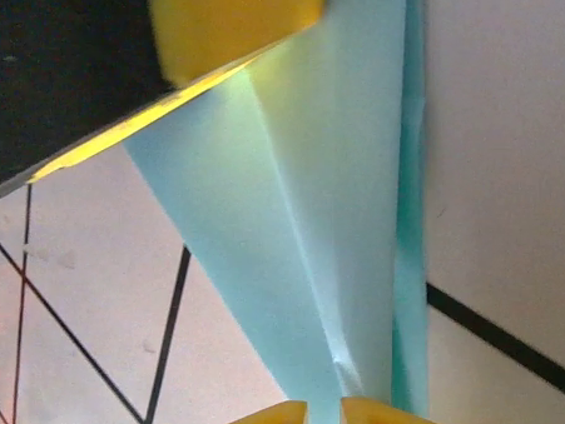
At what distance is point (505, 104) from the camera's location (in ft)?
0.26

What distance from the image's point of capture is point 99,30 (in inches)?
2.84

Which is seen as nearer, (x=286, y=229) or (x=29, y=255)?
(x=286, y=229)

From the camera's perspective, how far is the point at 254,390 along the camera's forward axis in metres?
0.13

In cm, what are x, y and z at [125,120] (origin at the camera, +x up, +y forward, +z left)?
(1.4, 7.8, 2.4)

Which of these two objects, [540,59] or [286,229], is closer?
[540,59]

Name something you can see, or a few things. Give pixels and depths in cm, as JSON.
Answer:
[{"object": "folded paper", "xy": [331, 188], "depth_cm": 10.4}]

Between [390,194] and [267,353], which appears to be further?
[267,353]

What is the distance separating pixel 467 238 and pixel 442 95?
0.03 metres

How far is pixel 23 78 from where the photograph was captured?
0.07 m

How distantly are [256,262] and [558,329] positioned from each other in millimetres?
68

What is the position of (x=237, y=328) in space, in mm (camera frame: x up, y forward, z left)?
(-31, 130, 12)

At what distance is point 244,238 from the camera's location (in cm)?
12.3

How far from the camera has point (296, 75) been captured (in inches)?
4.21

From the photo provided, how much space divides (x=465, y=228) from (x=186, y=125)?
79 millimetres

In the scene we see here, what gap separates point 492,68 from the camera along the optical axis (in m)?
0.08

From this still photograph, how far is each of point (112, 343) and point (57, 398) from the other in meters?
0.07

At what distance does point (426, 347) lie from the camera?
9.2cm
